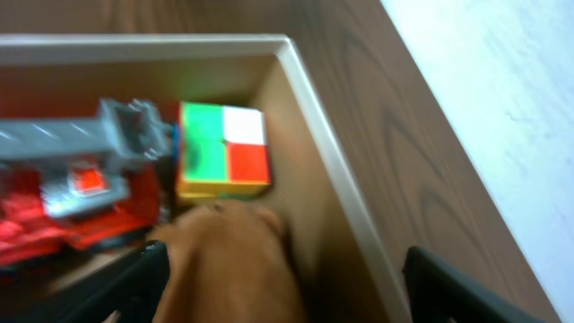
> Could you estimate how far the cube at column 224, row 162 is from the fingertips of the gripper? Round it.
9 centimeters
